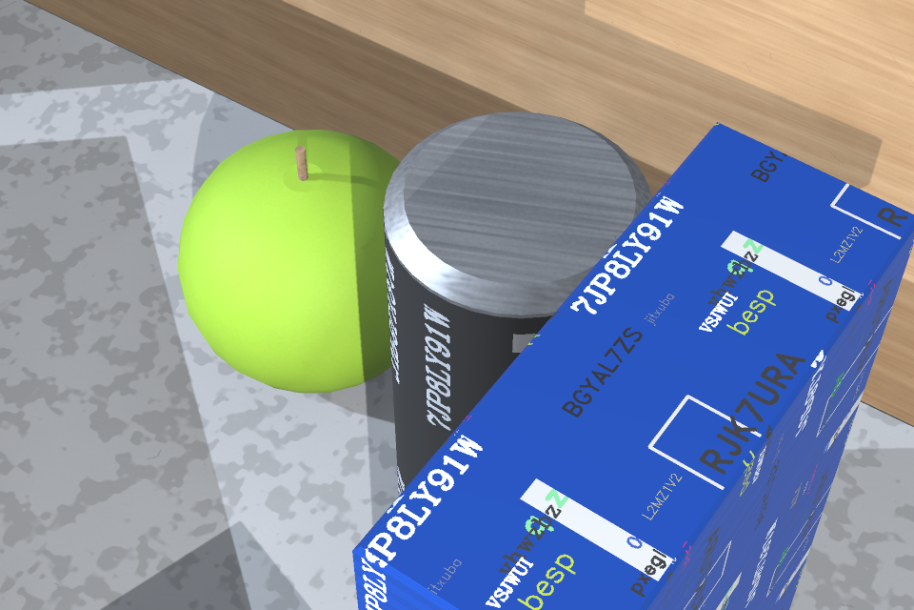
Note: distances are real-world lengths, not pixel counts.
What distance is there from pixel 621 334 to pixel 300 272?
179 mm

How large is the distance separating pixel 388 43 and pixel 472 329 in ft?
2.48

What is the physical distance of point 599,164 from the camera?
0.32 meters

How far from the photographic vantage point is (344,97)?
110.5 centimetres

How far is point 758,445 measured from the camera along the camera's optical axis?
219 millimetres

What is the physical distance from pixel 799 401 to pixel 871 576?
7.84 inches

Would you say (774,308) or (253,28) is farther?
(253,28)

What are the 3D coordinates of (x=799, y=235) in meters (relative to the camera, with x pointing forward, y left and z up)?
(0.242, -0.051, 0.010)

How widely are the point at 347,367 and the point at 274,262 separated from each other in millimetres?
35

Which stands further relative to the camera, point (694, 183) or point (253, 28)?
point (253, 28)

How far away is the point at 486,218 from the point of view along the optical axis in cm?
30.7

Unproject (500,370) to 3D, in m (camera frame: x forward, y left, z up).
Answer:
(0.312, -0.008, -0.013)

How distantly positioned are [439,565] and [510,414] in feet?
0.08

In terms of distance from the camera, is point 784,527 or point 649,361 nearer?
point 649,361

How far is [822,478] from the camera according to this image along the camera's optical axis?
0.29 meters

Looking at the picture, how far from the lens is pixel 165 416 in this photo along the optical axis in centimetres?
44.1

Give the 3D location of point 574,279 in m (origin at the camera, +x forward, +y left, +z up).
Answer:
(0.299, -0.022, 0.005)

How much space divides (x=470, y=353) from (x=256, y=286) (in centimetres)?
10.5

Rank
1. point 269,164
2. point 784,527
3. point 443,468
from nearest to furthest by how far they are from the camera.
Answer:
point 443,468 < point 784,527 < point 269,164

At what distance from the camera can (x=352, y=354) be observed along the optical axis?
1.346 ft

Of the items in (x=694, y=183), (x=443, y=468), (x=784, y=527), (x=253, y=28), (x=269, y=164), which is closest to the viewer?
(x=443, y=468)

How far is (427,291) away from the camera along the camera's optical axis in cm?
30.3

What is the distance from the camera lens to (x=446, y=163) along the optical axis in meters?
0.32
